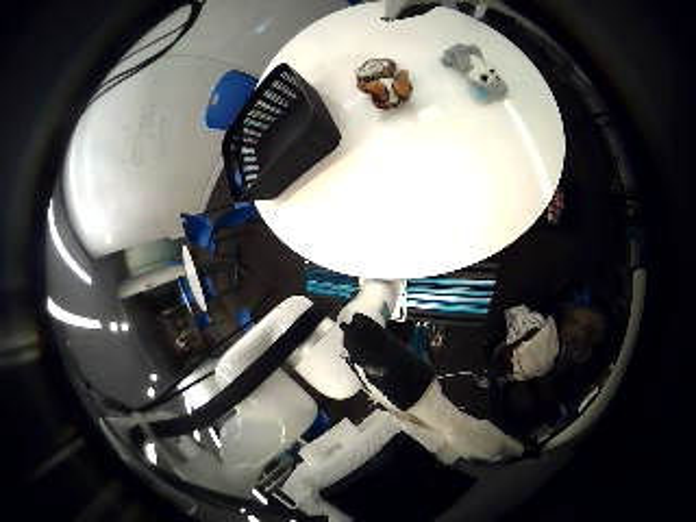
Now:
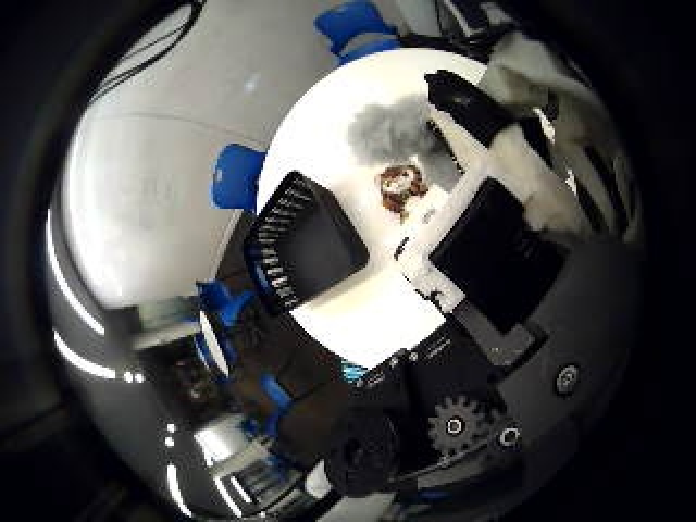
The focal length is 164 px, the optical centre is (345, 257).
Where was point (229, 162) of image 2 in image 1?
[226, 87]
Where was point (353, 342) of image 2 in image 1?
[316, 235]
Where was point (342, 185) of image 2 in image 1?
[325, 81]
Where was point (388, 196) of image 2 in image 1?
[363, 80]
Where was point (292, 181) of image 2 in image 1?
[279, 74]
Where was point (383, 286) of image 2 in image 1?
[351, 166]
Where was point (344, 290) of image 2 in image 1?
[313, 176]
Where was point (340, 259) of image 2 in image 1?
[313, 144]
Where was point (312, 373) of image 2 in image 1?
hidden
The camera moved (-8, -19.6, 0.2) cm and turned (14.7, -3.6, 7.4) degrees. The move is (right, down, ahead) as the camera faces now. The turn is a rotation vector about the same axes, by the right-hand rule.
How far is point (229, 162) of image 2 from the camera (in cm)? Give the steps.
Same point in image 1: (226, 87)
Lens distortion: too large to triangulate
Estimated depth ≈ 78.0 cm
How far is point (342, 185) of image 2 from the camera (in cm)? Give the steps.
Same point in image 1: (325, 81)
Lens distortion: too large to triangulate
Estimated depth ≈ 44.5 cm
